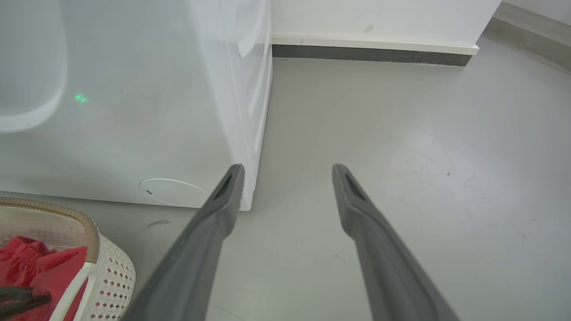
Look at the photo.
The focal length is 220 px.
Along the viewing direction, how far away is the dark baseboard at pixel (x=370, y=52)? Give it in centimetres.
roughly 75.0 cm

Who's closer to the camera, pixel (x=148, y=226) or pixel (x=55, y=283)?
pixel (x=55, y=283)

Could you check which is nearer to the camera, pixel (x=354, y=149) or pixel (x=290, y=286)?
pixel (x=290, y=286)

